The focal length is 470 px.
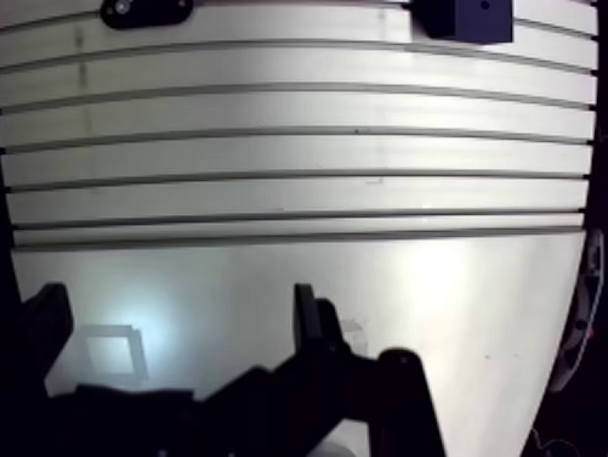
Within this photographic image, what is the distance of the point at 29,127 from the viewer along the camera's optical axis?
1.562ft

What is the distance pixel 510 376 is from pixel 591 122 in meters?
0.404

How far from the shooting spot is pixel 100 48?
0.461m

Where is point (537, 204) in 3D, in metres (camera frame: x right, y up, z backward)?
(0.324, 0.034, -0.587)

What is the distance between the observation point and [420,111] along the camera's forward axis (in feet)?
1.740

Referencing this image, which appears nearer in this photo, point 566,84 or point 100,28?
point 100,28

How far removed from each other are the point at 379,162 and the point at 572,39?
0.334 m

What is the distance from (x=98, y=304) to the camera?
541 mm

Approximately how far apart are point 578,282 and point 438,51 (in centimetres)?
41.4

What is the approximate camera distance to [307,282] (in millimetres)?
571

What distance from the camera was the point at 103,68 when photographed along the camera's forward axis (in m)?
0.469

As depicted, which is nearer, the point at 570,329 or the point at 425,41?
the point at 425,41

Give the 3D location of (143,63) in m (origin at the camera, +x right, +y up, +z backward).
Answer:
(-0.176, 0.185, -0.475)

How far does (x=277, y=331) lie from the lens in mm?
583

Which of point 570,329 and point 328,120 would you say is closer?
point 328,120

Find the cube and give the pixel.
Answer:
(465, 15)

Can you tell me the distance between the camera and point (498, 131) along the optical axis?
0.551 metres

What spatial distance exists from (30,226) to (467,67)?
1.899 ft
